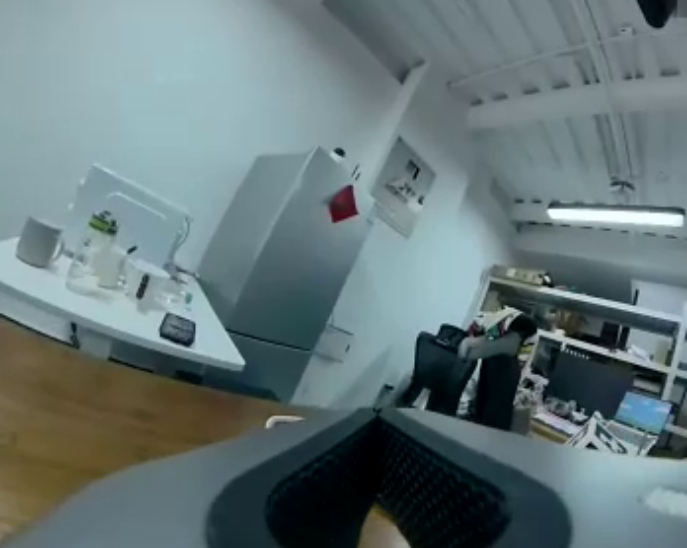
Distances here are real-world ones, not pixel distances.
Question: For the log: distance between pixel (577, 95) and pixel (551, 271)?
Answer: About 2.64 m

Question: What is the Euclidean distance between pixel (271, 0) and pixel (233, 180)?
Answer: About 1.22 m

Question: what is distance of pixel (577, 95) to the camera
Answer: About 1.47 m

